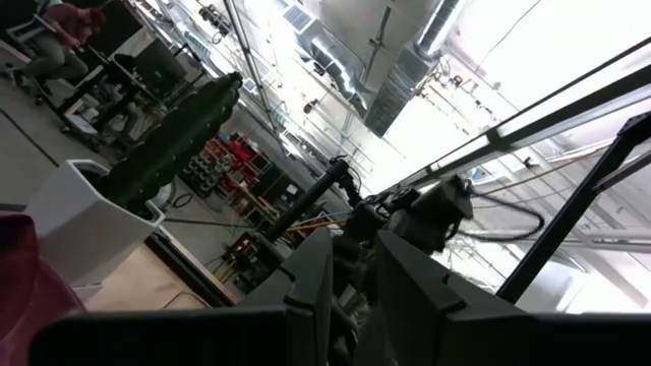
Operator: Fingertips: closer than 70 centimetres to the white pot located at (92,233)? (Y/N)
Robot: Y
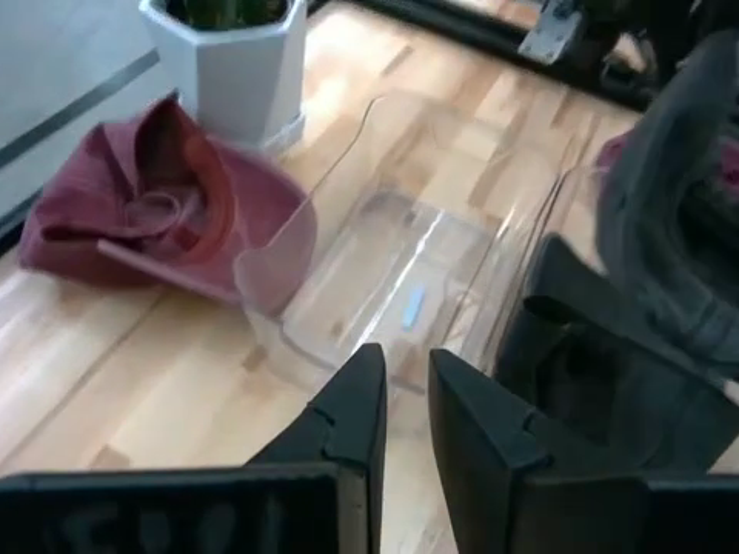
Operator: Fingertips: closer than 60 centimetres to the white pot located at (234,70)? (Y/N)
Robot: Y
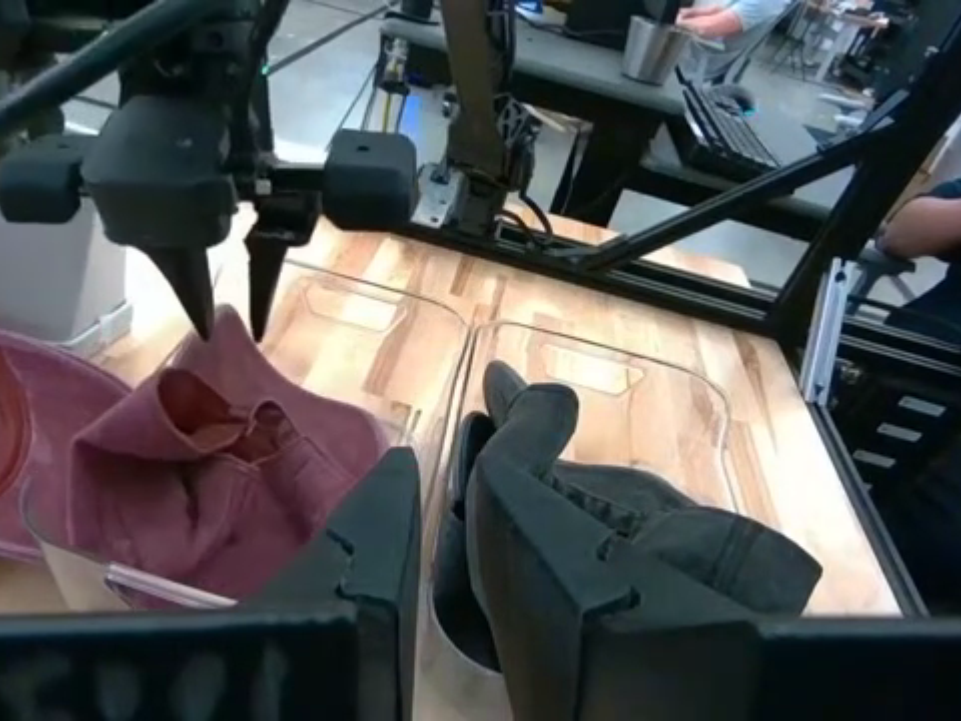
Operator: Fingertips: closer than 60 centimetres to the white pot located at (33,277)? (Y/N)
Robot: Y
